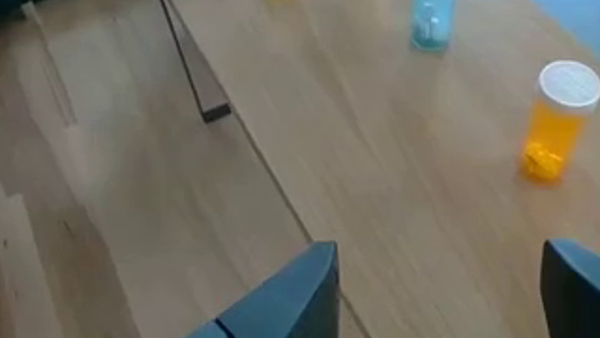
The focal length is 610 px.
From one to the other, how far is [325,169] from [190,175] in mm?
212

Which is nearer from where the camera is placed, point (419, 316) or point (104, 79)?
point (419, 316)

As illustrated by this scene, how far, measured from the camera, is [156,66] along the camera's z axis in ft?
1.857

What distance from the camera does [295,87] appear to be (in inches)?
13.26

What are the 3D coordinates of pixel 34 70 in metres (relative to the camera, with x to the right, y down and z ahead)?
(-0.230, -0.087, 0.575)

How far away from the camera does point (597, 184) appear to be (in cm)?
28.0

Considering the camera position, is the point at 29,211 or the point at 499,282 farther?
the point at 29,211

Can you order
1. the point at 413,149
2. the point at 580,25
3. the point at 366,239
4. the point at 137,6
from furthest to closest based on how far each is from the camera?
1. the point at 580,25
2. the point at 137,6
3. the point at 413,149
4. the point at 366,239

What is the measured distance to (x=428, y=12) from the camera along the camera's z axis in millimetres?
322

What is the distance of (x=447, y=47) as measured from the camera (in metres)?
0.343

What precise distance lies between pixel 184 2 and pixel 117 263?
0.624ft

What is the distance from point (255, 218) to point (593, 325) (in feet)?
1.278

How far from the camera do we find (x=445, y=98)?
0.321 meters

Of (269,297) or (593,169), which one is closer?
(269,297)

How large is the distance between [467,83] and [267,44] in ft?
0.387

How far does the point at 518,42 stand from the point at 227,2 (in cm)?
17.8

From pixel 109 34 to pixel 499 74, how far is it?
39.8cm

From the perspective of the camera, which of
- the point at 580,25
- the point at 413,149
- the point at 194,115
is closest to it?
the point at 413,149

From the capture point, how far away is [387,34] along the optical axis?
1.159 feet

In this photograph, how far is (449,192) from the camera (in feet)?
0.942

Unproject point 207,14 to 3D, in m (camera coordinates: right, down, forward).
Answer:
(-0.054, -0.093, 0.378)

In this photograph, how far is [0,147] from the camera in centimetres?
52.6

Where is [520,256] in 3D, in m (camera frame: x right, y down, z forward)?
(0.099, 0.039, 0.263)
